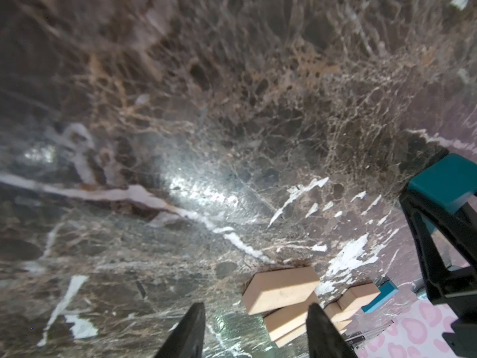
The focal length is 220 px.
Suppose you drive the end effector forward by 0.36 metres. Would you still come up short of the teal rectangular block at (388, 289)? nope
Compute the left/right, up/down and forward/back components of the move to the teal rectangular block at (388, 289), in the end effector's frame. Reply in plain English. In the gripper's frame, the offset from the fingertips to the teal rectangular block at (388, 289) is 0.204 metres to the right, 0.184 metres down and 0.171 metres forward.
